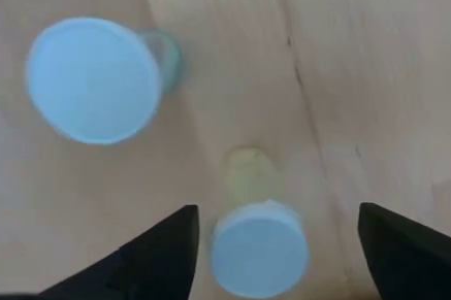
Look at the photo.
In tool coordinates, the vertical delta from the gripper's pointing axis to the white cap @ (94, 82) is 5 centimeters up.
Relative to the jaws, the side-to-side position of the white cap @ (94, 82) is 4 centimeters left.
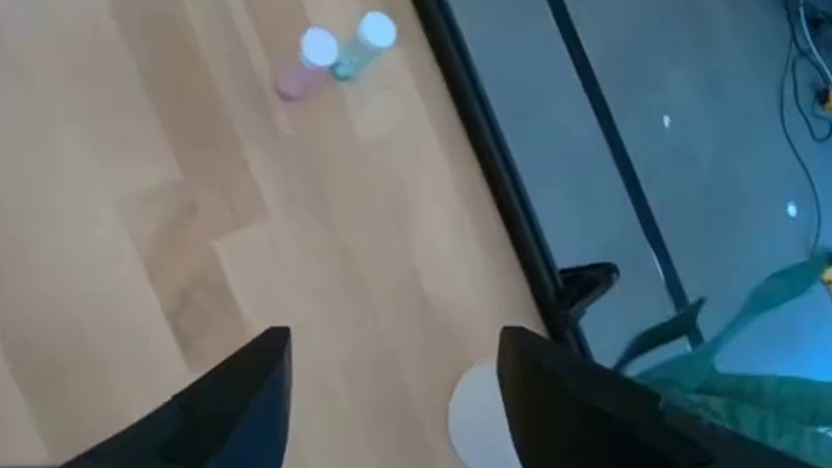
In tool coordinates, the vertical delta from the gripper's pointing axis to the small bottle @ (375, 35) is 7 centimeters up.
